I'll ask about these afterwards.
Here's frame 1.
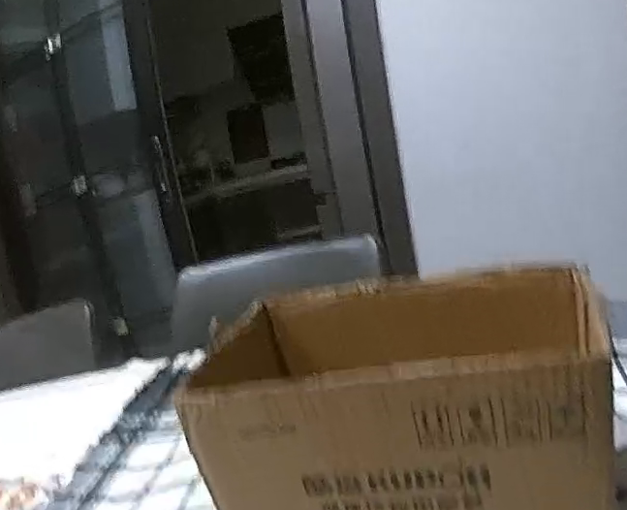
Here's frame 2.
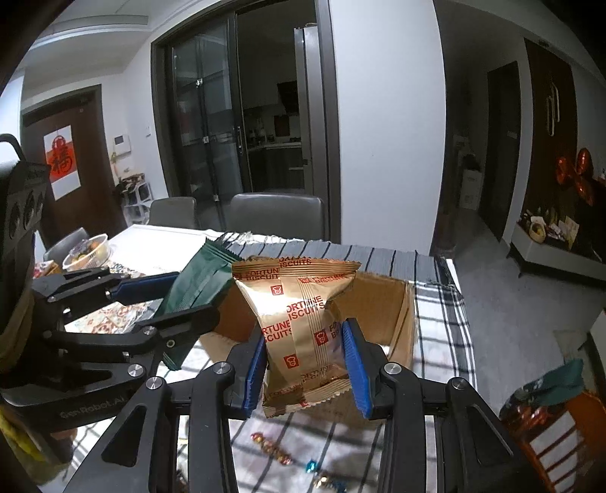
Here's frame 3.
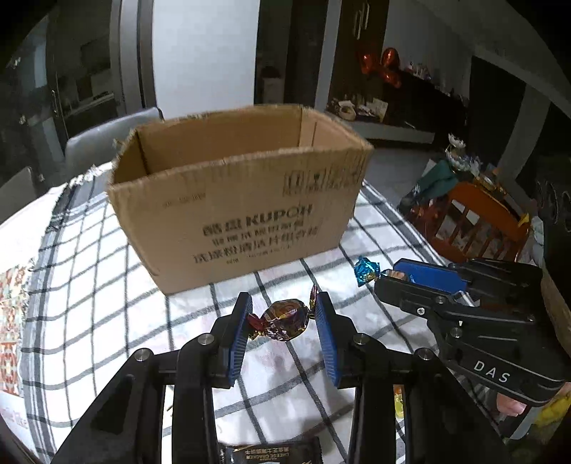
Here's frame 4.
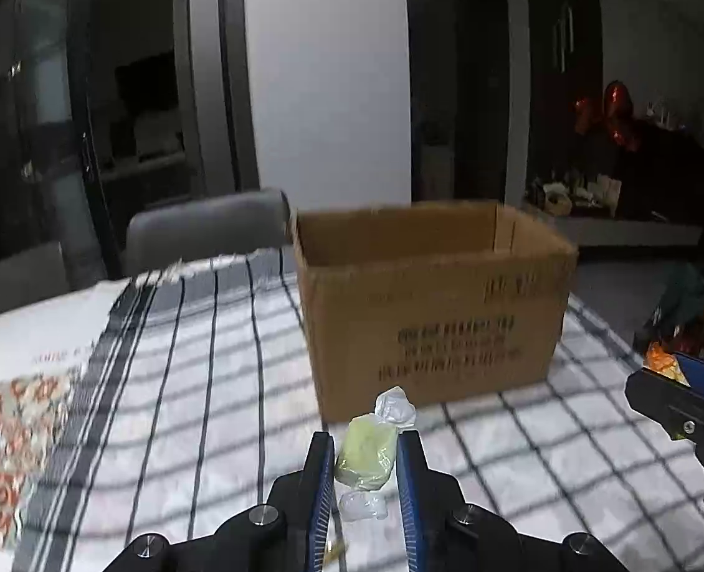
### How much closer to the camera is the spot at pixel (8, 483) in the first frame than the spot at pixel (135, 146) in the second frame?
0.98 m.

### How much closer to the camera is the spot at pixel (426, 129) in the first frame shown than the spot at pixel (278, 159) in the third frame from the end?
1.84 m.

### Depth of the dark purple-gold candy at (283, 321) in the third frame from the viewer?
About 0.11 m.

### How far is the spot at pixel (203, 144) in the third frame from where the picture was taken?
About 0.25 m.

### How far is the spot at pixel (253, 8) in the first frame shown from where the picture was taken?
About 3.63 m.

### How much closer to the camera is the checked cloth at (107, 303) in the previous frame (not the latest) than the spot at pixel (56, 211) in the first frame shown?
1.78 m.

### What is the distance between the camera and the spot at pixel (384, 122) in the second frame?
About 1.03 m.

